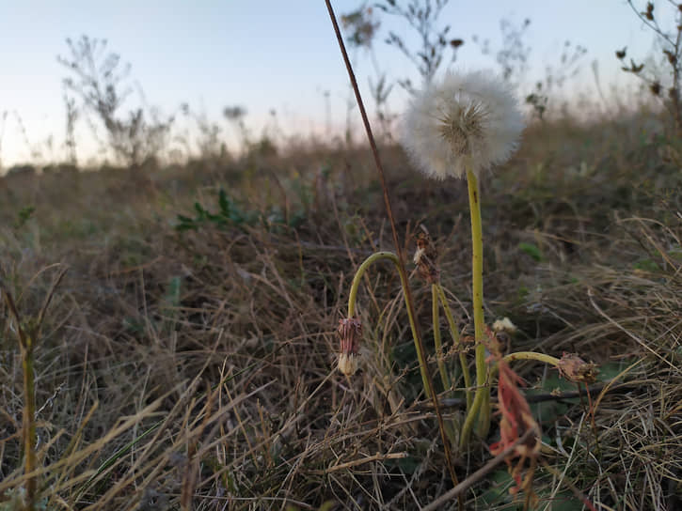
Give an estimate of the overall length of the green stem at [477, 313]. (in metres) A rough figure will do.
0.11 metres
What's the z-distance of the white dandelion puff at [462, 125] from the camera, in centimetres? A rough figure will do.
20 centimetres
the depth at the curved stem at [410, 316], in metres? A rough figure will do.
0.20 metres
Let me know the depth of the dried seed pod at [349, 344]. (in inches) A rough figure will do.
8 inches
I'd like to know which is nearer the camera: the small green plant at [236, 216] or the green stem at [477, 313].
the green stem
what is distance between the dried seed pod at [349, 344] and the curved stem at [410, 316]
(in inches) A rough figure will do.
1 inch
